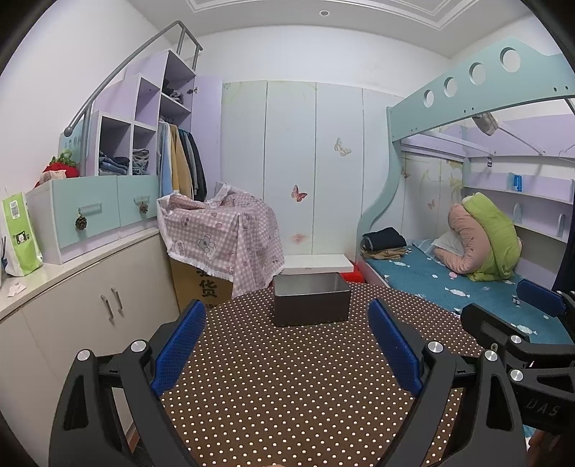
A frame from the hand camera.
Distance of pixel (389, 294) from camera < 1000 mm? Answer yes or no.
Yes

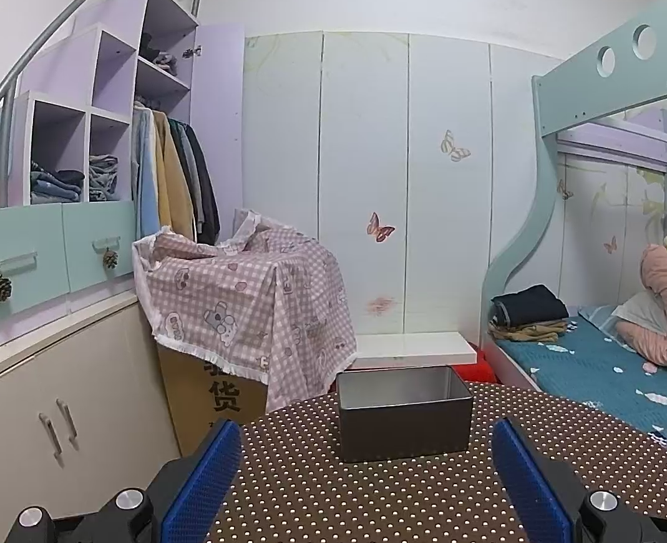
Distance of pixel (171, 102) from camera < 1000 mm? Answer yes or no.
No

